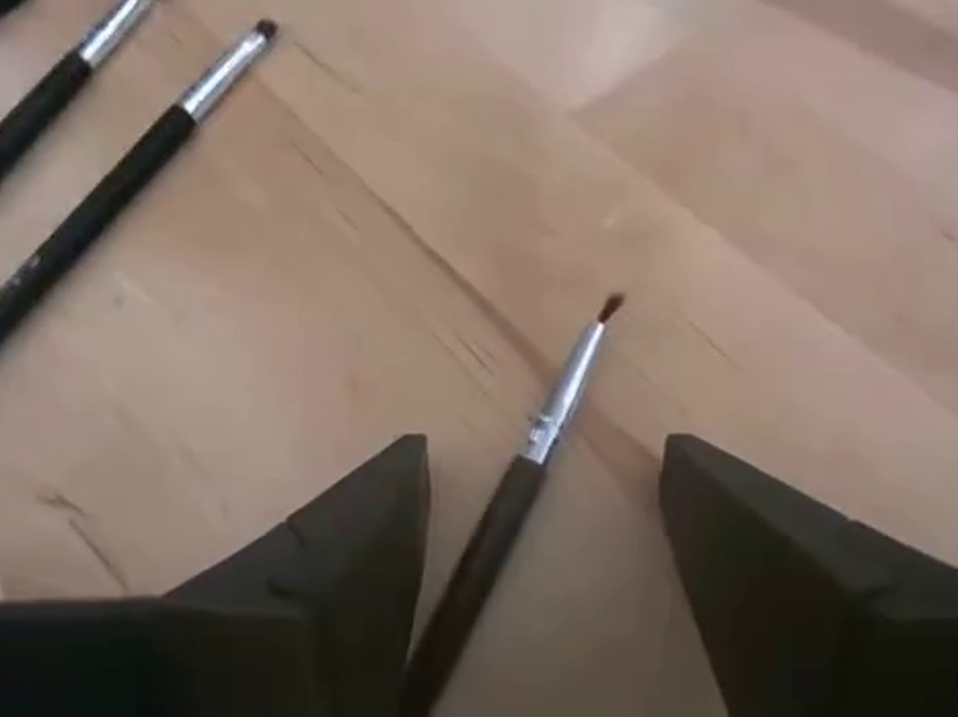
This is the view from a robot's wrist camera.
[request] Which way along the image's horizontal axis does the silver ferrule at <562, 405> need to go to meet the metal ferrule at <214, 83>? Reply with left or right.
[reply] left
[request] Where is the silver ferrule at <562, 405> vertically in the frame compared to the metal ferrule at <214, 83>, up or down?
[reply] down
